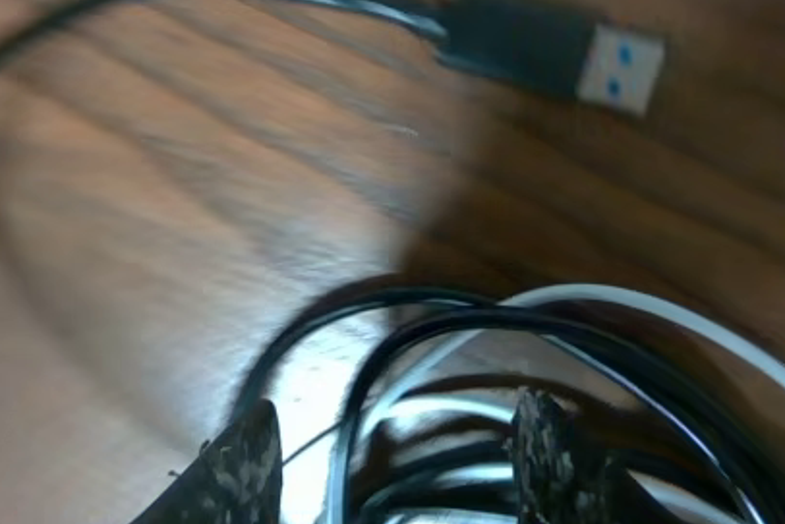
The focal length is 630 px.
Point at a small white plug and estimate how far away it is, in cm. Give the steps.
Position in the image: (623, 68)
Opposite edges: (611, 106), (632, 32)
Size in the image = √((632 − 611)² + (106 − 32)²) = 77 px
Actual size ≈ 1.4 cm
Distance from the camera = focal length × actual size ÷ size in the image = 630 × 1.4 ÷ 77 = 11.5 cm
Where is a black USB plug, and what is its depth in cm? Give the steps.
Position in the image: (536, 45)
Opposite edges: (440, 22), (656, 76)
Size in the image = √((656 − 440)² + (76 − 22)²) = 223 px
Actual size ≈ 4.1 cm
Distance from the camera = focal length × actual size ÷ size in the image = 630 × 4.1 ÷ 223 = 11.6 cm
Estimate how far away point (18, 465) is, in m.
0.152
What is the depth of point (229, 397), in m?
0.138
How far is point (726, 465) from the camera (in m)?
0.114
